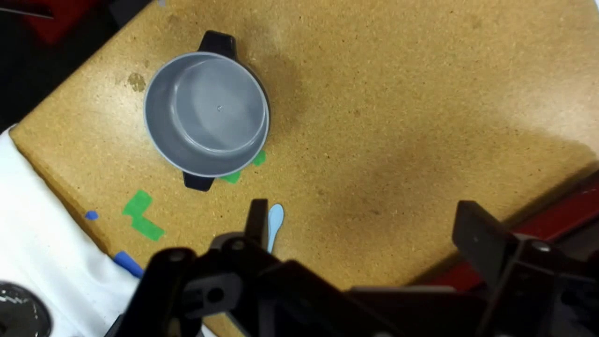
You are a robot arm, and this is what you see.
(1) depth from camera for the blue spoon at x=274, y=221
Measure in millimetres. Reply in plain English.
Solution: It's 429 millimeters away.
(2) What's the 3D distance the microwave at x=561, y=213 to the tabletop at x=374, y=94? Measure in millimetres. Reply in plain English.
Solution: Estimated: 243 millimeters.
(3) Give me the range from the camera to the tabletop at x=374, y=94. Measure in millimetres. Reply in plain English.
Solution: Looks like 380 millimeters.
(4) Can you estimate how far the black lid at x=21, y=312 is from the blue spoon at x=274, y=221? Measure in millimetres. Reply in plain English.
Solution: ~379 millimeters
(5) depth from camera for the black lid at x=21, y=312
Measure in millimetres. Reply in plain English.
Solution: Around 473 millimeters.
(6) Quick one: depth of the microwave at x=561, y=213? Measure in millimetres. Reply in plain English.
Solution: The microwave at x=561, y=213 sits about 376 millimeters away.
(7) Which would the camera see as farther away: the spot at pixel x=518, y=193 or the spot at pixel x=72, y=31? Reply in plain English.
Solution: My answer is the spot at pixel x=72, y=31.
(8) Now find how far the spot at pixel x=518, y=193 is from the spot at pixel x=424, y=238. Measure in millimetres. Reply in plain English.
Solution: It's about 124 millimeters.
